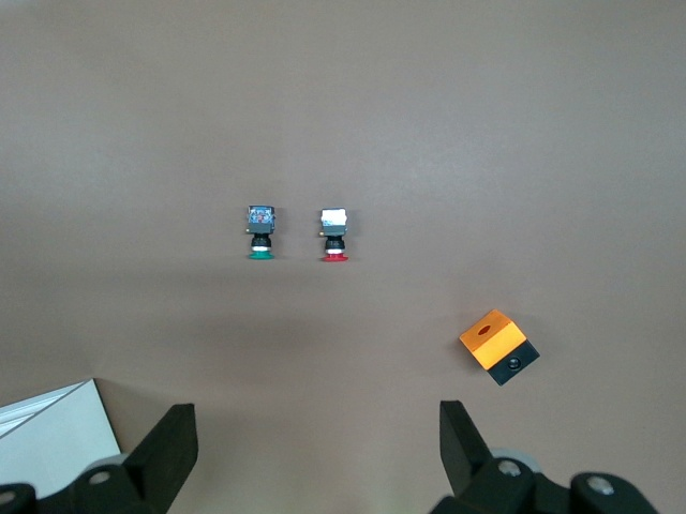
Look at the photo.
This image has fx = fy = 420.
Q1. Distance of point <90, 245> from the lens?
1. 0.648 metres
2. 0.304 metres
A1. 1

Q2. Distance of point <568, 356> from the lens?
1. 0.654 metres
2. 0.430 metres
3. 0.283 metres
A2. 1

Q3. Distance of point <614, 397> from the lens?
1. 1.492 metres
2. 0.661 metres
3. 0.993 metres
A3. 2

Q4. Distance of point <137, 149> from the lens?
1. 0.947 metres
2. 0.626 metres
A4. 2

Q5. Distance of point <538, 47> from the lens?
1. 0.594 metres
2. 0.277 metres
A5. 1

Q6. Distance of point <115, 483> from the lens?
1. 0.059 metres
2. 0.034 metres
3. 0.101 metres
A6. 3

